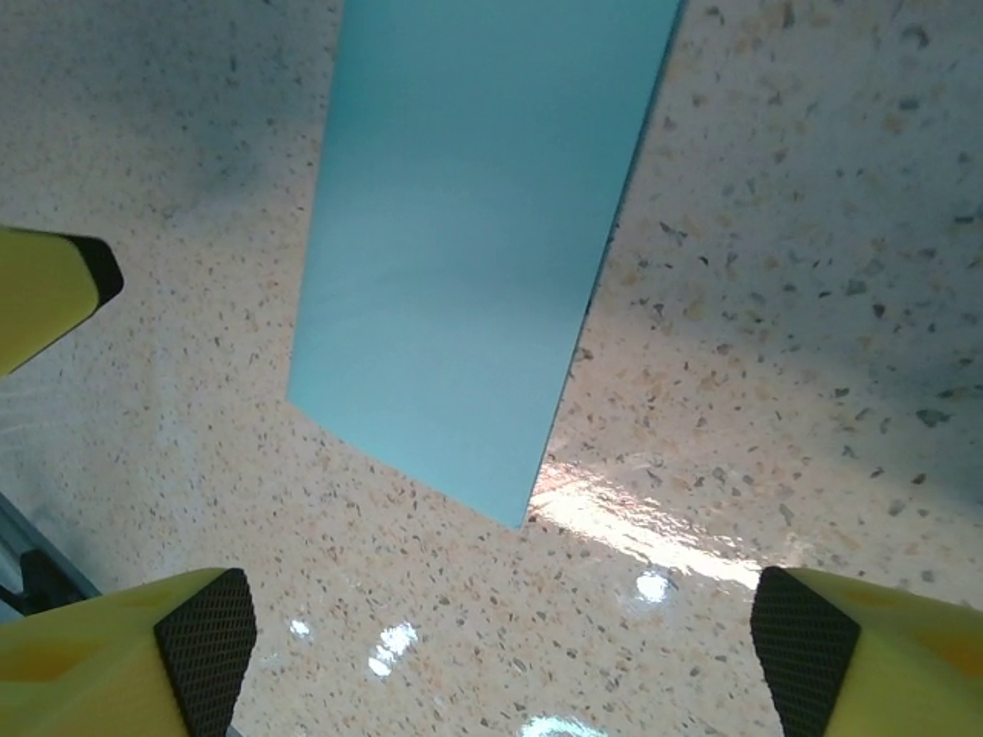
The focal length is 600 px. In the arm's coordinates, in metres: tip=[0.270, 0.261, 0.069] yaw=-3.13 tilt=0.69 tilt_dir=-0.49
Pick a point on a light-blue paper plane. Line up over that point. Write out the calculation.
Light-blue paper plane: pixel (486, 118)
Where the gripper would land: (653, 490)
Offset right in the image ≈ -0.046 m
Offset up in the image ≈ 0.091 m
Image right, in the arm's axes = (cos(yaw), sin(yaw)) = (cos(-3.13), sin(-3.13)) = (-1.000, -0.012)
Image up, in the arm's axes = (-sin(yaw), cos(yaw)) = (0.012, -1.000)
Move = offset right × image right + offset up × image up = -0.046 × (-1.000, -0.012) + 0.091 × (0.012, -1.000) = (0.047, -0.090) m
New position = tip + move = (0.270, 0.261) + (0.047, -0.090) = (0.317, 0.171) m
Length of the move = √(0.047² + (-0.090)²) = 0.102 m
Lined up before moving (within 0.02 m)? 0.102 ≥ 0.02, so no
